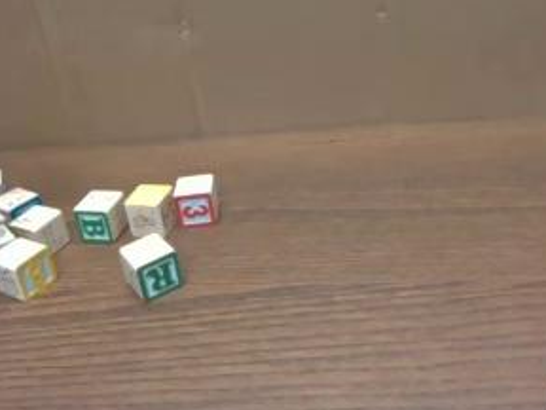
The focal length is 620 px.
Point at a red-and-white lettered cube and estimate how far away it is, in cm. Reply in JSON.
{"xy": [196, 192], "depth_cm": 48.3}
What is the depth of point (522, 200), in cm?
46.6
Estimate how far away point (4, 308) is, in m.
0.428
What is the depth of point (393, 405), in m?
0.312
